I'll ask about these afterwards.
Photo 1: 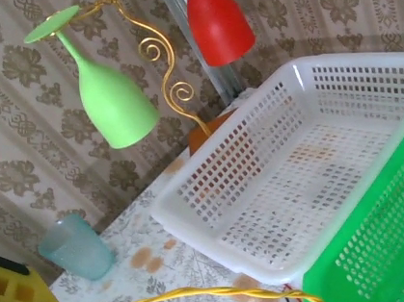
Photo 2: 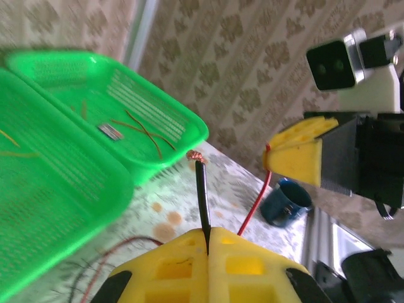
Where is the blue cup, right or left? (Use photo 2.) right
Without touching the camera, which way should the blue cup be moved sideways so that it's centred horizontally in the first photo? right
